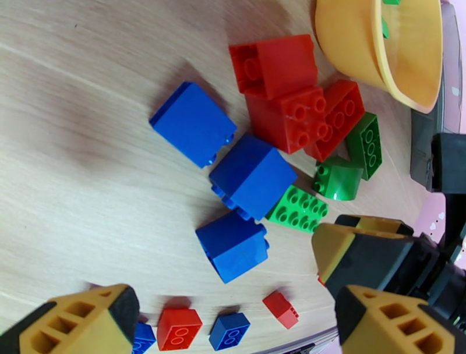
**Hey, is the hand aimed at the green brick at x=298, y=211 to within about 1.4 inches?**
Nope

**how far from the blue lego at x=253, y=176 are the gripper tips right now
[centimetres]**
7 centimetres.

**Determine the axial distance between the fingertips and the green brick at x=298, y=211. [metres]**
0.10 metres from the fingertips.

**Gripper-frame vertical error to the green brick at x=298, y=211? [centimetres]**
Shift 2 centimetres down.

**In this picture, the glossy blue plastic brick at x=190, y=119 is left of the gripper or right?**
Looks like left.

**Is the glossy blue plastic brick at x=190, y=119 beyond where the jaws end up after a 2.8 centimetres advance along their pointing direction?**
Yep

